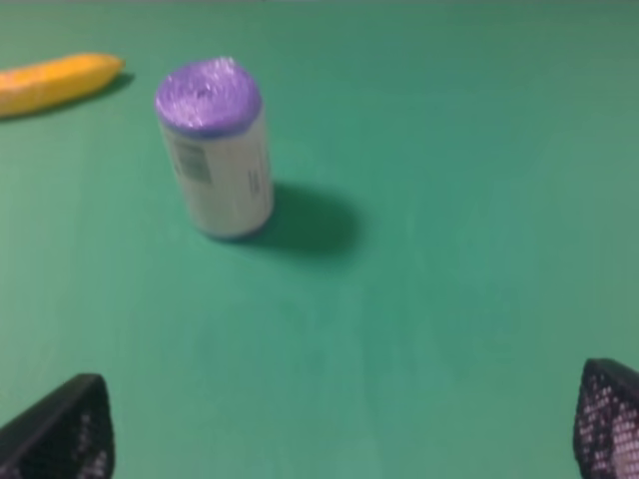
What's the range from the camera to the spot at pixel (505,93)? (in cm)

About 53.5cm

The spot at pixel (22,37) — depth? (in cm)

About 60.5cm

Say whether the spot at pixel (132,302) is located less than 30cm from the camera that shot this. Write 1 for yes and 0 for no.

0

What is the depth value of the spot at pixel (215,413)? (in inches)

About 14.0in

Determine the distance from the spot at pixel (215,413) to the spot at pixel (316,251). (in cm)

About 13.3cm

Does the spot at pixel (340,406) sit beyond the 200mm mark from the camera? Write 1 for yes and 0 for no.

1

